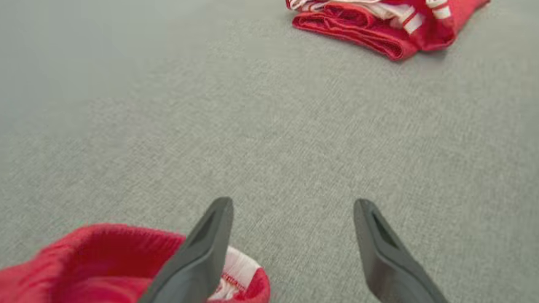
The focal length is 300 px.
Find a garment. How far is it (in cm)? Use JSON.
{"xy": [422, 9], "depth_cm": 25.8}
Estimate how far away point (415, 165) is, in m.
0.196
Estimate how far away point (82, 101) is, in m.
0.274
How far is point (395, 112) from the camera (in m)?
0.226
